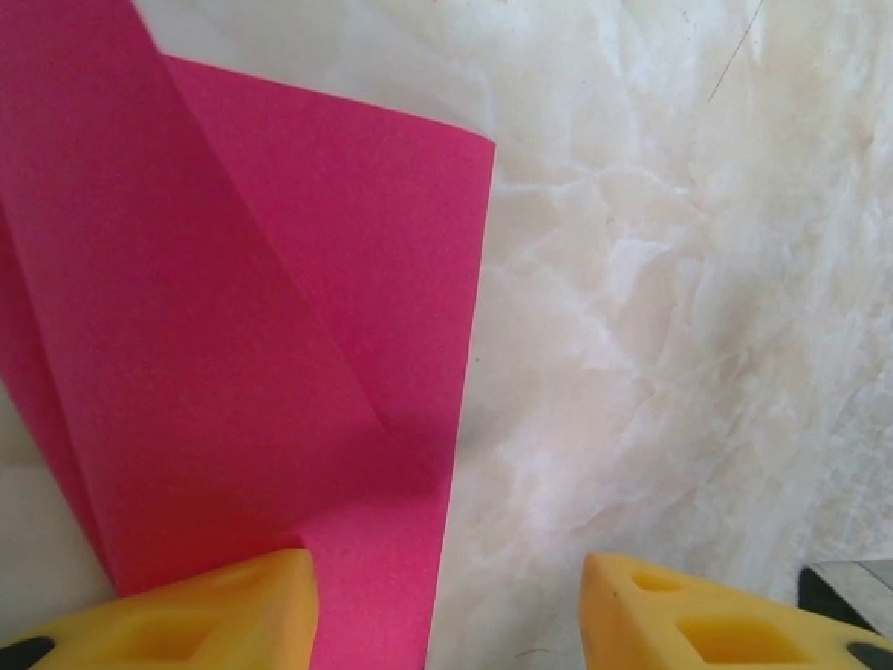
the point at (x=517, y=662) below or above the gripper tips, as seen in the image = below
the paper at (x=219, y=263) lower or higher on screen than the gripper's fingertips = higher
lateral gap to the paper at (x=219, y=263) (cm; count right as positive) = -3
